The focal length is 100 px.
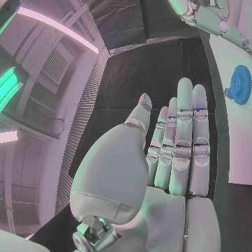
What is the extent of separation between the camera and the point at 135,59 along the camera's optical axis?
1.098 meters

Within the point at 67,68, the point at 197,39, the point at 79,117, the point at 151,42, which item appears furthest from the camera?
the point at 67,68

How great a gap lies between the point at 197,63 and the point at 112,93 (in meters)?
0.969

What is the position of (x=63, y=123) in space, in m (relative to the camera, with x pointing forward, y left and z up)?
(1.659, 1.251, 0.044)

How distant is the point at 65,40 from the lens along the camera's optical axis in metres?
1.678

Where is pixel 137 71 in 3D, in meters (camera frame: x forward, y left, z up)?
(1.014, -0.120, 0.503)

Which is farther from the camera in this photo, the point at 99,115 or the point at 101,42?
the point at 101,42

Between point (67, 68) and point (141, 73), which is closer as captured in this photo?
point (141, 73)

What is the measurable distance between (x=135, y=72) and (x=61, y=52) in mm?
1909

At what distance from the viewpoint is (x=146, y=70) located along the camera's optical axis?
949 mm

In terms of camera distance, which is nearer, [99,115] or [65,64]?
[99,115]

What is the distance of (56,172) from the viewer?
1.377m

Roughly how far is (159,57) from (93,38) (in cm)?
234.7

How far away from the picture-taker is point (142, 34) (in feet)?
3.434

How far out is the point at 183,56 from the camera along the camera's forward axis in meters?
0.750

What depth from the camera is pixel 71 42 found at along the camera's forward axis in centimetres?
182.1

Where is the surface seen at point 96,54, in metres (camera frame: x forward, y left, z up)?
(2.026, 0.759, 1.409)

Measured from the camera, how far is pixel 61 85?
1845 mm

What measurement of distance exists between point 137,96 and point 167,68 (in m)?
0.373

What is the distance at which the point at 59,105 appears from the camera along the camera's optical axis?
5.865 feet

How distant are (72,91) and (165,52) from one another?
6.149ft

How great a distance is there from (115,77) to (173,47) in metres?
0.781

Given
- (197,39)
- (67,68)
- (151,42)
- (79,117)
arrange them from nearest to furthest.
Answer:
1. (197,39)
2. (151,42)
3. (79,117)
4. (67,68)
